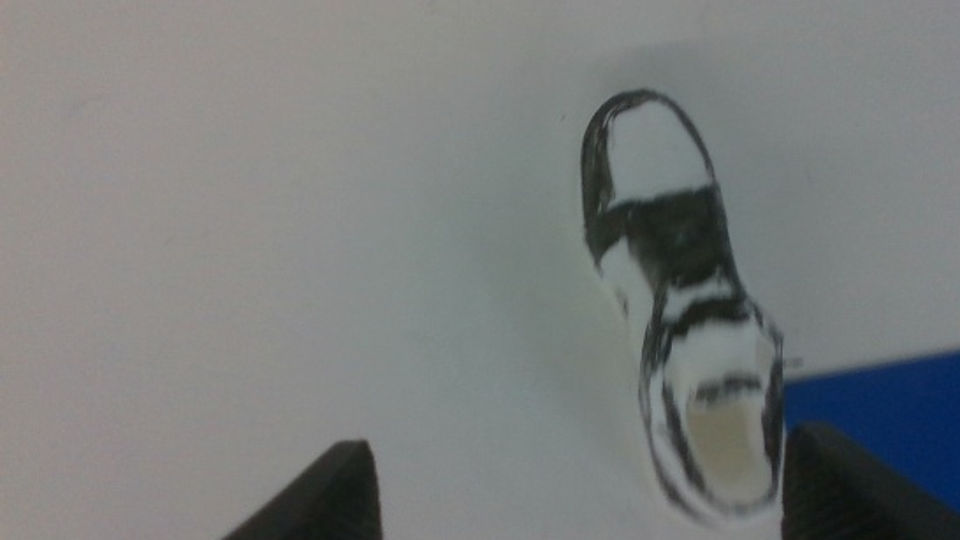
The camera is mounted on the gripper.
Along the line the hand is pointing, how far ahead of the fingertips does the shoe at column 705, row 338 lie? Use a full sentence. -> In the pointing direction, the distance still to close between the jaws and the shoe at column 705, row 338 is 12.5 centimeters.
Compute the lateral displacement of the shoe at column 705, row 338 from the center of the fingertips. Use a full sentence. -> The sideways correction needed to align the end effector with the shoe at column 705, row 338 is 4.0 centimeters to the right.
